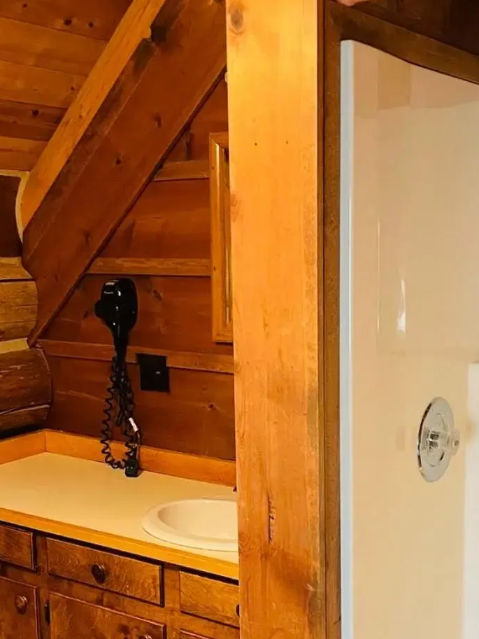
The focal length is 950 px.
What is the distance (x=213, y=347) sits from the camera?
2681 millimetres

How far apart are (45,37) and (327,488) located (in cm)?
151

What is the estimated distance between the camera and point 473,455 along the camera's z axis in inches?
78.7

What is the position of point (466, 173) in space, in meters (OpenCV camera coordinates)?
(0.44, -0.28, 1.90)

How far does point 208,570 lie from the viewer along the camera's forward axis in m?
2.09

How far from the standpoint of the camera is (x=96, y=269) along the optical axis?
9.53 ft

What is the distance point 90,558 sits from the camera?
7.61ft

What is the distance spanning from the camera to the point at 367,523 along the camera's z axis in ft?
5.23

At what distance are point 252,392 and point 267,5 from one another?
600mm

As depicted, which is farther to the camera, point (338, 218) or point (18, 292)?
point (18, 292)

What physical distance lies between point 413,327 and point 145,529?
90cm

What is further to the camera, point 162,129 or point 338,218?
point 162,129

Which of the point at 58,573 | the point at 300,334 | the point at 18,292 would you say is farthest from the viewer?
the point at 18,292

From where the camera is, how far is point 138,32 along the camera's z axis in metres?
2.56

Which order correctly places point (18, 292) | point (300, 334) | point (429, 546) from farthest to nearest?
1. point (18, 292)
2. point (429, 546)
3. point (300, 334)

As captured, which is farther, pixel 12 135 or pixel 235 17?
pixel 12 135

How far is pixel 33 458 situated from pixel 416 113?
183 centimetres

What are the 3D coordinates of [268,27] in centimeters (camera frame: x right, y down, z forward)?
(4, -44, 149)

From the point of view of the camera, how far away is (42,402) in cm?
312

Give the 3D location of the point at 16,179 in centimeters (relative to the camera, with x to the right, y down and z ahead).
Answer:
(-68, -43, 294)

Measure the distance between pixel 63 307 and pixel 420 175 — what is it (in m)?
1.59

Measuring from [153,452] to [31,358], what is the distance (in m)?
0.56

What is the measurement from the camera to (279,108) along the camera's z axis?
58.7 inches
